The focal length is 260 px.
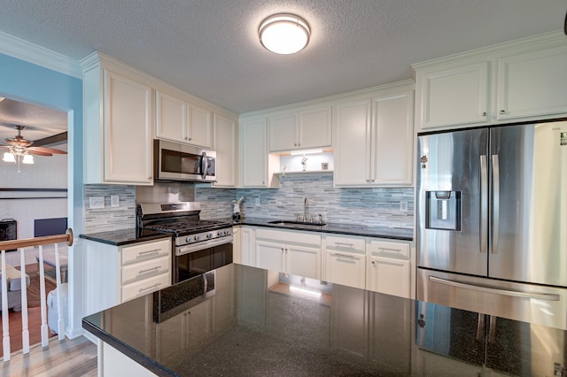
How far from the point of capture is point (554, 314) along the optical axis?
175cm

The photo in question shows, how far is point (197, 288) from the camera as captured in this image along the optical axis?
1116 mm

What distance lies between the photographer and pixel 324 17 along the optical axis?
5.42ft

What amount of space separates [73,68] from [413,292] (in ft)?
11.6

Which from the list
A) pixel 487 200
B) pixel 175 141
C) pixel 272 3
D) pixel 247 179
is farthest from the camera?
pixel 247 179

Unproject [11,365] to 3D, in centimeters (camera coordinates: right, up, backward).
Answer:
(-200, -131, -194)

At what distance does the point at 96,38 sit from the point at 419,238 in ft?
9.56

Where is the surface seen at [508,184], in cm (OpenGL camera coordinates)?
(159, 3, -186)

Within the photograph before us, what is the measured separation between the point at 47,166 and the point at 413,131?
7467 millimetres

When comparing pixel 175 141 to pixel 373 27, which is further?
pixel 175 141

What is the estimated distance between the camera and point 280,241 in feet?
10.0

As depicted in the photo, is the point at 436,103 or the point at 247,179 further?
the point at 247,179

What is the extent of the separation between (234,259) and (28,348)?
185cm

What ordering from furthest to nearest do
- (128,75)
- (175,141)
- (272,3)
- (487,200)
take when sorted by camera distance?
1. (175,141)
2. (128,75)
3. (487,200)
4. (272,3)

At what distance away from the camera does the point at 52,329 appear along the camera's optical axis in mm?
2479

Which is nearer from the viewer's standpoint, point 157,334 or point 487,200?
point 157,334

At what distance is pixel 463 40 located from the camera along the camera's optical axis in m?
1.91

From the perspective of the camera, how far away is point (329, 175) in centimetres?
336

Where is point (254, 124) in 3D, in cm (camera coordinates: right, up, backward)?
(-40, 88, -361)

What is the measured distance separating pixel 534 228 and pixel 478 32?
4.59ft

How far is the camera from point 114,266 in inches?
82.1

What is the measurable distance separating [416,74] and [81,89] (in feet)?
9.66

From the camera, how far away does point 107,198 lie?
2.52m
